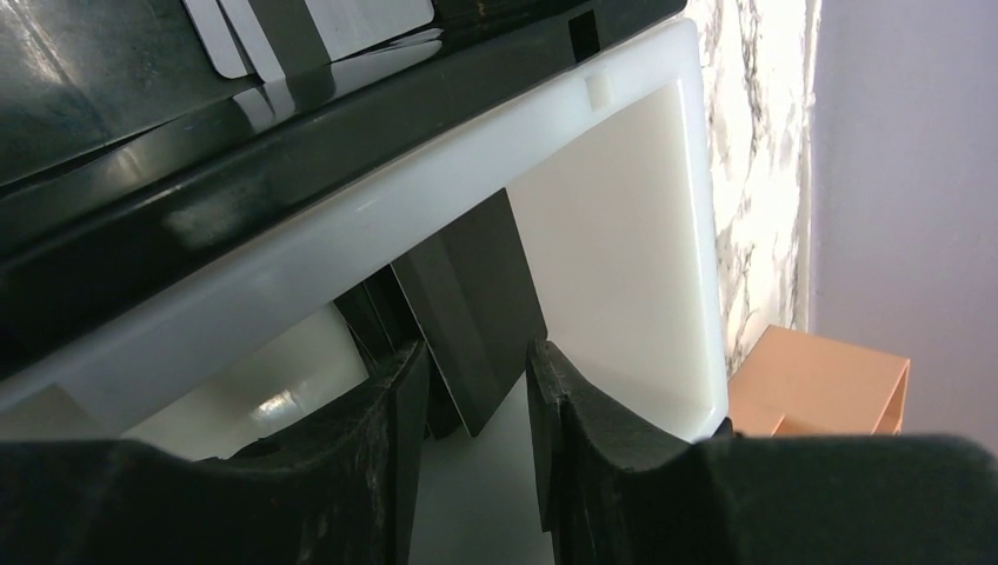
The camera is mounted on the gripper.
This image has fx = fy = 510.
> How far forward must the end effector still travel before its fingertips come level with the white tray near (637, 200)? Measure in centimetres. No need to be exact. Tell me briefly.
2 centimeters more.
> Which direction, left or right, aligns the end effector with the white tray near (637, 200)? Tell me briefly.
Confirmed: right.
> How far are the gripper fingertips from the black credit card near (477, 306)? Measure in centimetres. No need to be exact. Tell me briefly.
Estimated at 2 centimeters.
